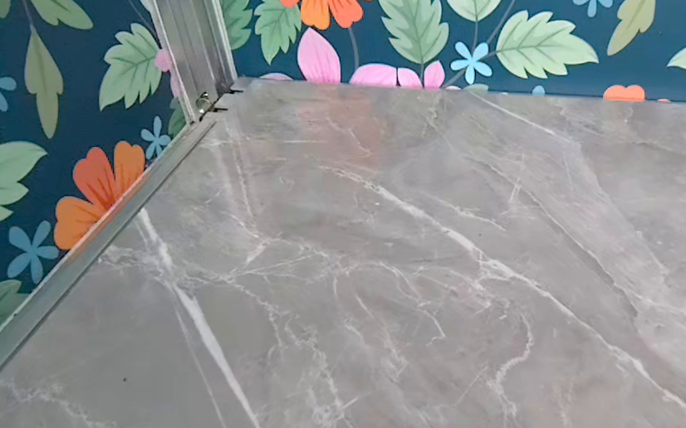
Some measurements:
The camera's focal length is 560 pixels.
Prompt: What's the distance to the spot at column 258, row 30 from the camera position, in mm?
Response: 501

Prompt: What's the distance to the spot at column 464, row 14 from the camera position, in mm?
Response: 436

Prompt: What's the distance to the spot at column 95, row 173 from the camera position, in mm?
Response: 441

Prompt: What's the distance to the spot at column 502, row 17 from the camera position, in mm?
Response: 427

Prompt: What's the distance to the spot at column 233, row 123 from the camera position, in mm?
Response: 432

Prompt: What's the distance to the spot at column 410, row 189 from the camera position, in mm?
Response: 341

